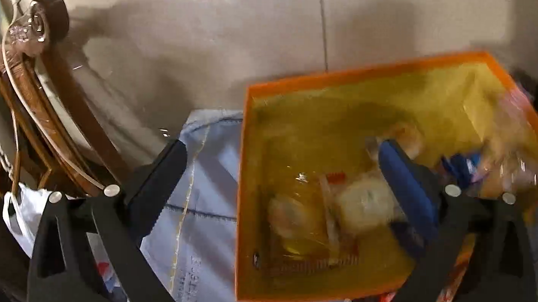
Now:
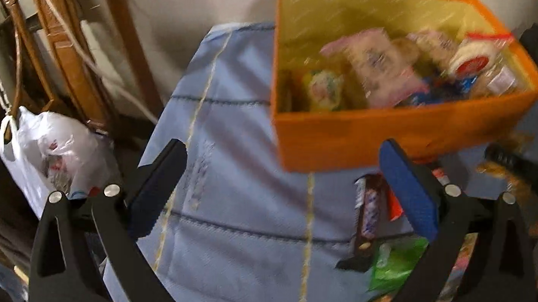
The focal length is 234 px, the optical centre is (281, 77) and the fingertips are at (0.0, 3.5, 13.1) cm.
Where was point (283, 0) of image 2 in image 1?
[253, 106]
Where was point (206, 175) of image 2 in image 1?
[196, 288]
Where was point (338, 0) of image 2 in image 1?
[322, 94]
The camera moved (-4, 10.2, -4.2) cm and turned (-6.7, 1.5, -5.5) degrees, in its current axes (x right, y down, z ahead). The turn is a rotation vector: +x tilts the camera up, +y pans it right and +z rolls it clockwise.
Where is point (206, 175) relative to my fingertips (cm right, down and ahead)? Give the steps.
In image 1: (196, 288)
Lens distortion: too large to triangulate
Depth ≈ 23.9 cm
Right of the camera ≈ -8.6 cm
Down from the camera ≈ 11.0 cm
From the fingertips = (right, down, depth) - fingertips = (-8.6, 11.0, 23.9) - (0.0, 3.5, 13.1) = (-8.6, 7.5, 10.8) cm
If I closed now, would that point be between the fingertips? no
